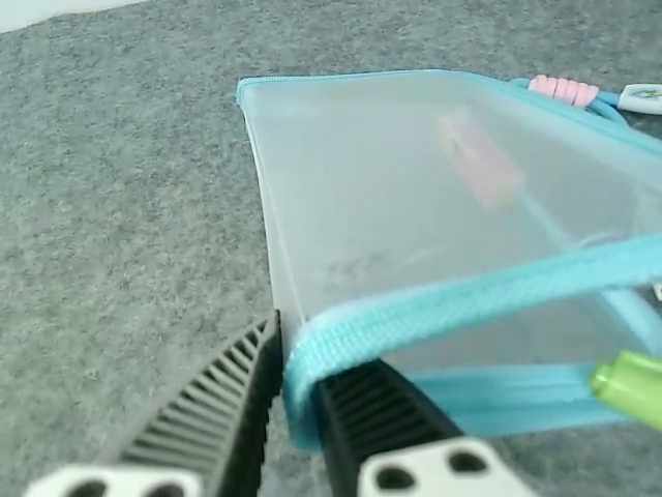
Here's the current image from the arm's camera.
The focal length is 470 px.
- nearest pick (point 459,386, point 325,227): Point 459,386
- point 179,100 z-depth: 26 centimeters
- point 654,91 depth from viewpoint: 22 centimeters
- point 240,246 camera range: 21 centimeters
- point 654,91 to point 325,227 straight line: 17 centimeters
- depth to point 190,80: 27 centimeters
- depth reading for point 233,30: 29 centimeters
